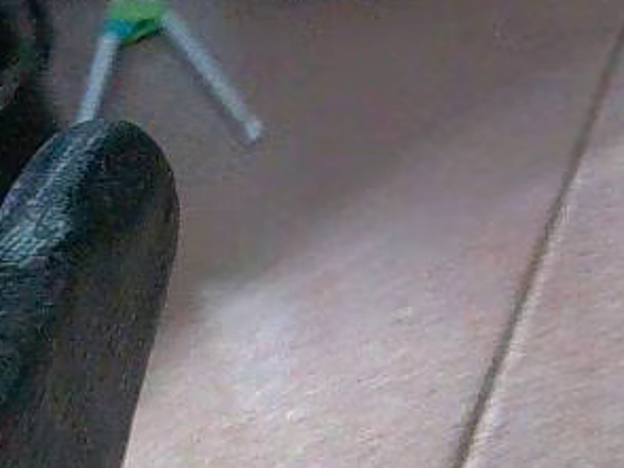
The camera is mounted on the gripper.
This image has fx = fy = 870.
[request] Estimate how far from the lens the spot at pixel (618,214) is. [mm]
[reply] 202 millimetres
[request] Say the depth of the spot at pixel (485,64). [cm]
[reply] 27.3 centimetres
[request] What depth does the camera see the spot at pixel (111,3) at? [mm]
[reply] 378 millimetres
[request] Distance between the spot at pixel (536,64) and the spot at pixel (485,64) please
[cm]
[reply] 1.7 centimetres
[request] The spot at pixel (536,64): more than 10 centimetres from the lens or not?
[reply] Yep
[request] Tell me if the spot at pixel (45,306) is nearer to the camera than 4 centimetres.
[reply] Nope
